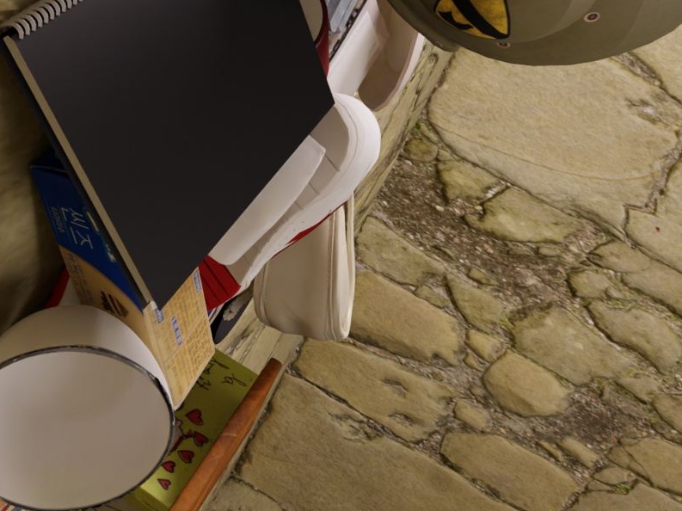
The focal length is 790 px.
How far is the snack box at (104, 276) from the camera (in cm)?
48.0
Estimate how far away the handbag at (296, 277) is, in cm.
77.9
